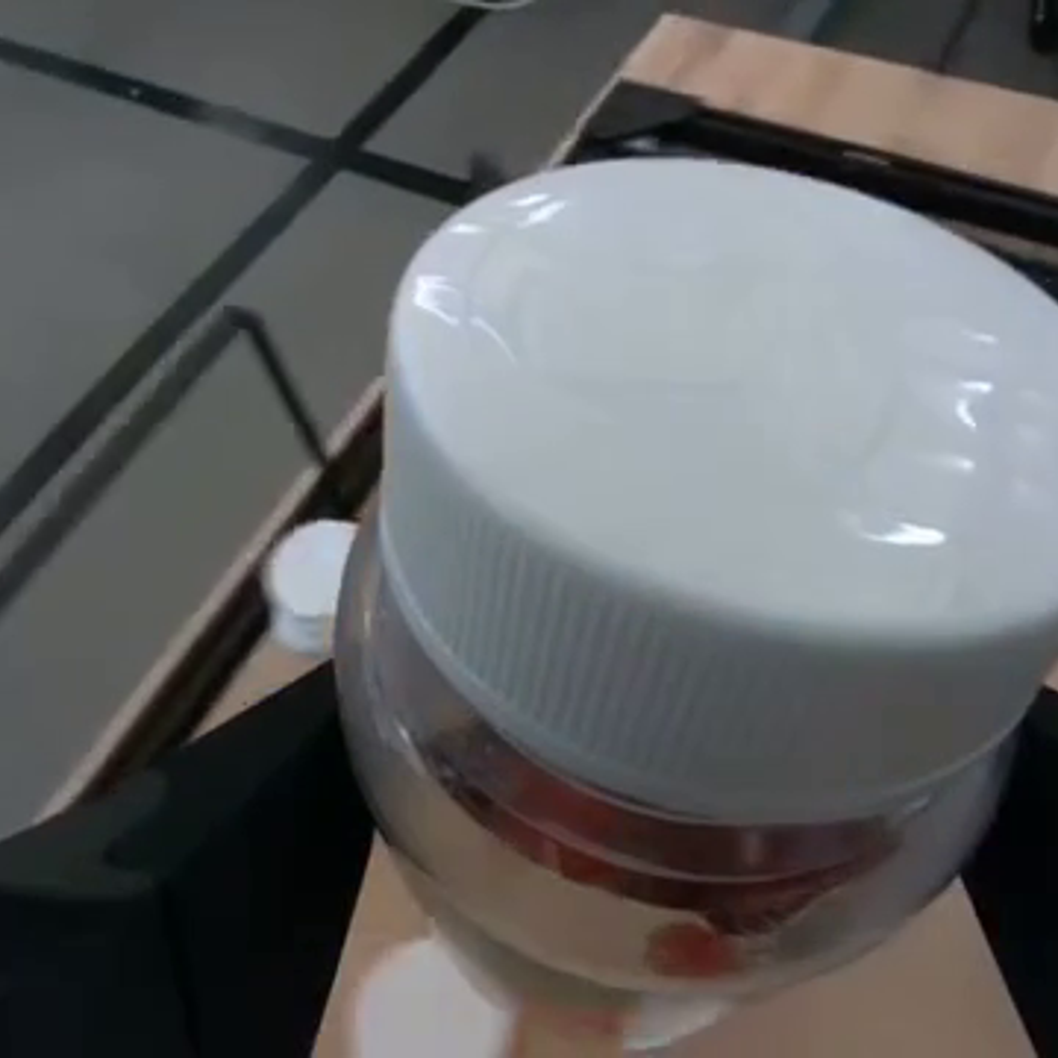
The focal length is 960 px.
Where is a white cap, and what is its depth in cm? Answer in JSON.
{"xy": [768, 480], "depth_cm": 6.0}
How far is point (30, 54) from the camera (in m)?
2.30
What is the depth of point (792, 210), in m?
0.08
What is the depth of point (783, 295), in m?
0.07
